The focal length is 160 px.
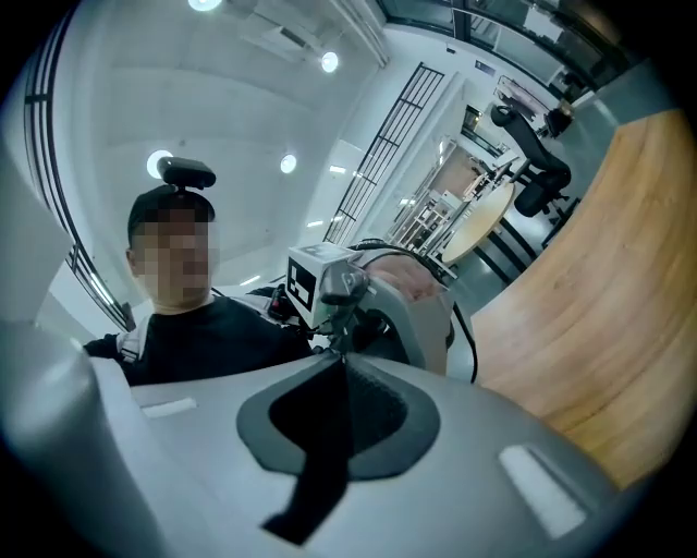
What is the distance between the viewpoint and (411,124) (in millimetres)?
3016

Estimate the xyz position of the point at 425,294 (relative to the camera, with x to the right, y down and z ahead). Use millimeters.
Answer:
(68, 18, 130)

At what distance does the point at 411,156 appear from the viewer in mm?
3398

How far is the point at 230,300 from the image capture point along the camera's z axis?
1.032 feet

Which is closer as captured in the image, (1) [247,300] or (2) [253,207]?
(1) [247,300]

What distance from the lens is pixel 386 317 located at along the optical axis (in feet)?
0.44

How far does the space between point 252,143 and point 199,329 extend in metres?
4.18

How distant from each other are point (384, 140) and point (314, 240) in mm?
3975

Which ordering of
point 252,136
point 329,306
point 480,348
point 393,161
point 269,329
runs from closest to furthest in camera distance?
point 329,306
point 269,329
point 480,348
point 252,136
point 393,161

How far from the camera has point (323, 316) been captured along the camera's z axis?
0.19 metres

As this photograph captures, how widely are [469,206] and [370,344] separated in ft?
10.82

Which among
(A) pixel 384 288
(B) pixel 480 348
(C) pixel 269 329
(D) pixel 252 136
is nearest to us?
(A) pixel 384 288

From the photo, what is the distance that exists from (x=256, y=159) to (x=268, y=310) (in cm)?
421.5

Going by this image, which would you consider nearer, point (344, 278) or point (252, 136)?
point (344, 278)

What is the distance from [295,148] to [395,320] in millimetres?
4731

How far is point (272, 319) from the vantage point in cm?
30.3

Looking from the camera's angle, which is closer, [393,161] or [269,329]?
[269,329]

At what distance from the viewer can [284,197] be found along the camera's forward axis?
4283 mm

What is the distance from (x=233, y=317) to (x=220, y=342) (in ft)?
0.19

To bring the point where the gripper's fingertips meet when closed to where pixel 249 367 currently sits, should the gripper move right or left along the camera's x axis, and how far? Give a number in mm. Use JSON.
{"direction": "left", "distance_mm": 124}

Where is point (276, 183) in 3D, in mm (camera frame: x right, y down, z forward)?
(-1764, -2339, 3807)

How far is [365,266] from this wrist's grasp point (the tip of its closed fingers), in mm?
81

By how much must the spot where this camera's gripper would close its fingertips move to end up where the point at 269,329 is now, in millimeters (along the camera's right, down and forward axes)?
(-120, 42, 154)

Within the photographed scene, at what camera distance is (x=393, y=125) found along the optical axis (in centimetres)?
322.5

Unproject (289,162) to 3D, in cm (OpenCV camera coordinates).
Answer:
(-138.2, -279.1, 359.7)

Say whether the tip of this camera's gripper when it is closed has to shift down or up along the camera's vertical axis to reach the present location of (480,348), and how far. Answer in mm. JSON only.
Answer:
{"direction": "down", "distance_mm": 186}

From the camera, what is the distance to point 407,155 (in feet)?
11.24
